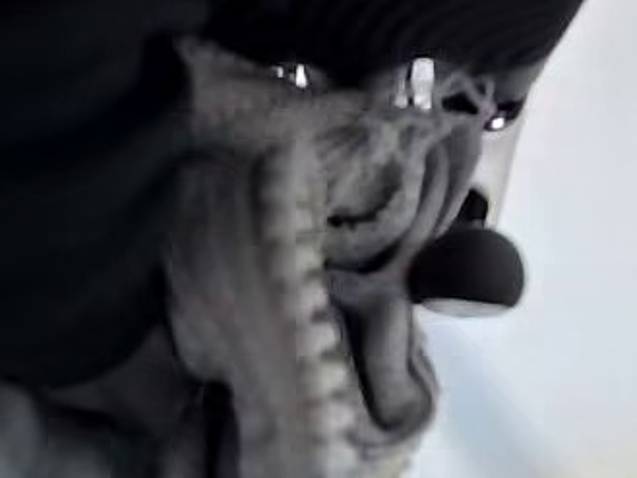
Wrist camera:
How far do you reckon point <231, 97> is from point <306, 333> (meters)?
~0.030 meters
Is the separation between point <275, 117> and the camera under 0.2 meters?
Yes
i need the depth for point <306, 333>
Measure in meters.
~0.067 meters
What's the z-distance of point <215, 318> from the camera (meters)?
~0.073 meters
